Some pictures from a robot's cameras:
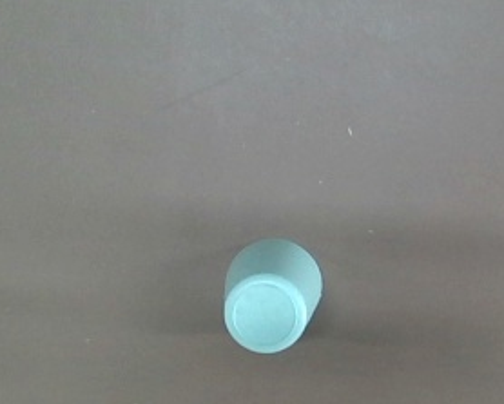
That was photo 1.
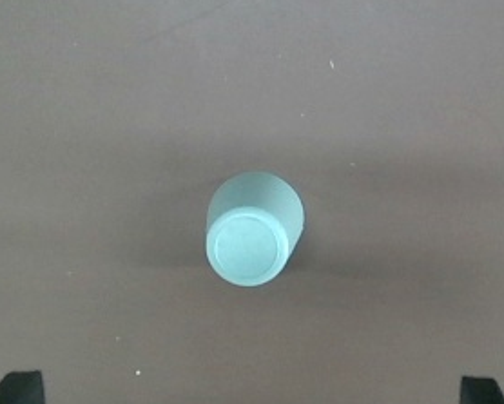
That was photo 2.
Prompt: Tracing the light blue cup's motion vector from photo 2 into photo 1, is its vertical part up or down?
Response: Down.

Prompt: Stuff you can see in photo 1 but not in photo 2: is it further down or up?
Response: Up.

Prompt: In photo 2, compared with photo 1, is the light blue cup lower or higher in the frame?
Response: Higher.

